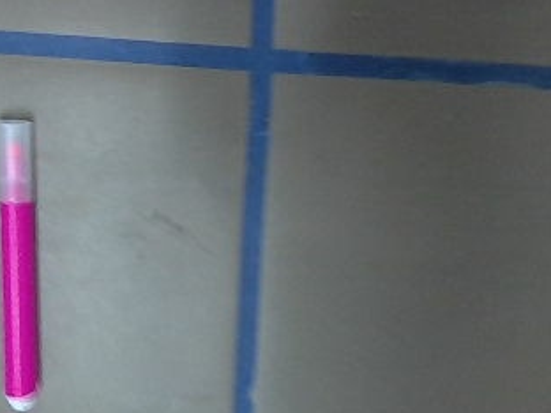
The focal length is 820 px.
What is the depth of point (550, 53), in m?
0.353
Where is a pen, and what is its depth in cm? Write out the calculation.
Position in the image: (15, 133)
Edges: (13, 118), (23, 409)
Size in pixels = sqrt((23 - 13)**2 + (409 - 118)**2) = 291 px
True size ~ 14.0 cm
Distance from the camera = focal length * true size / size in pixels = 820 * 14.0 / 291 = 39.5 cm
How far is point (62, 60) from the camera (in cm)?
36.0
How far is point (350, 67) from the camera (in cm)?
35.6
